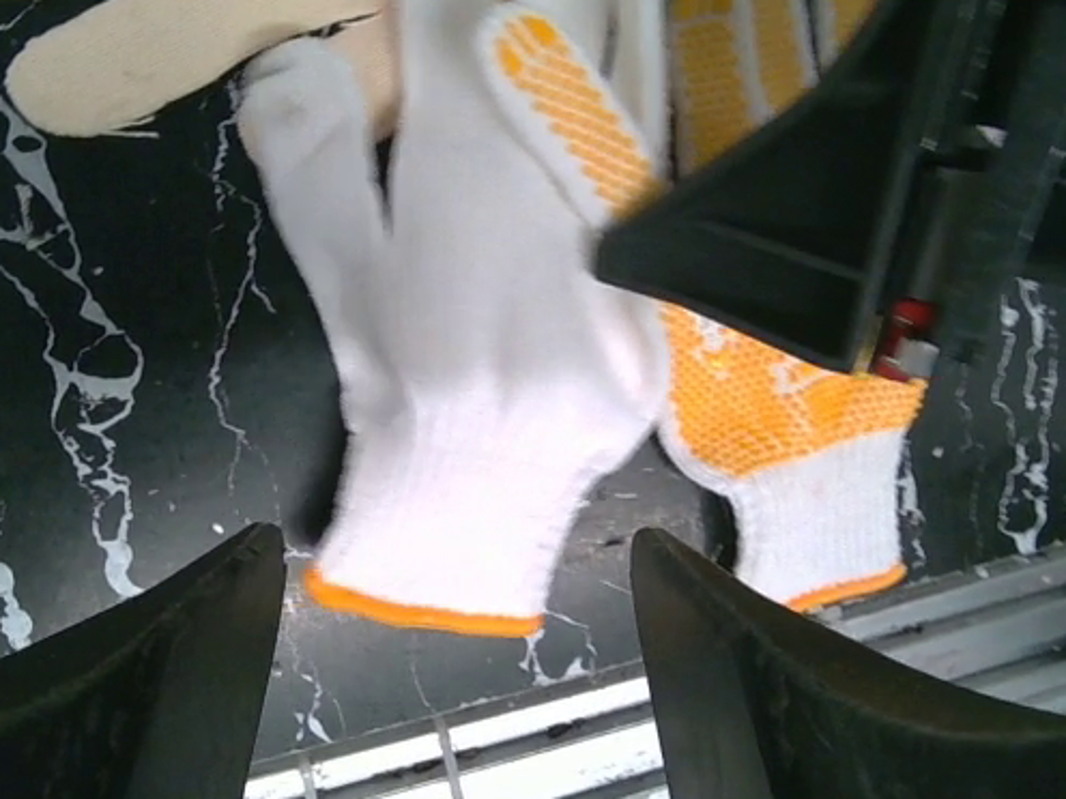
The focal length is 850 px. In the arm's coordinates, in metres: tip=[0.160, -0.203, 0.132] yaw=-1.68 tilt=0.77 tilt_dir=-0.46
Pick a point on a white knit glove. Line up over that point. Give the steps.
White knit glove: at (503, 379)
Going straight down, the gripper lands at: (349, 447)
Gap right in the image: about 0.043 m
Gap up in the image: about 0.021 m
Image right, in the arm's axes = (cos(yaw), sin(yaw)) = (cos(-1.68), sin(-1.68)) = (-0.109, -0.994)
Image up, in the arm's axes = (-sin(yaw), cos(yaw)) = (0.994, -0.109)
Move = gap right * image right + gap up * image up = 0.043 * (-0.109, -0.994) + 0.021 * (0.994, -0.109) = (0.016, -0.045) m
Target = tip + move = (0.160, -0.203) + (0.016, -0.045) = (0.176, -0.248) m
Distance to move = sqrt(0.016^2 + (-0.045)^2) = 0.048 m
Already lined up (within 0.02 m)? 0.048 >= 0.02, so no
